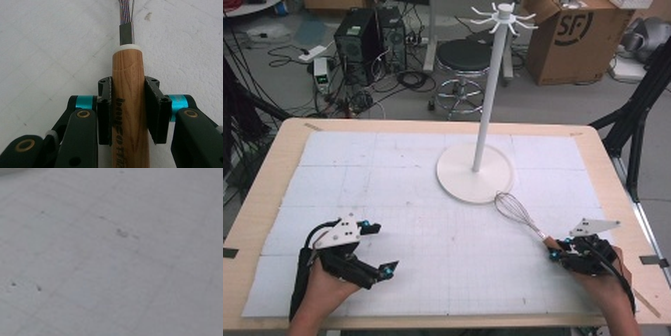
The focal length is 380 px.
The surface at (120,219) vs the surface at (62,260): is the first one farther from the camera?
yes
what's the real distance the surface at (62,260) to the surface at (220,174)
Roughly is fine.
0.19 m
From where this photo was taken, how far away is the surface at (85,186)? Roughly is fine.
0.30 m
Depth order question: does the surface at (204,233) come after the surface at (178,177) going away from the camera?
no
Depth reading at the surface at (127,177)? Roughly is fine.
0.32 m
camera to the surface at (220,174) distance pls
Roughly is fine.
0.35 m
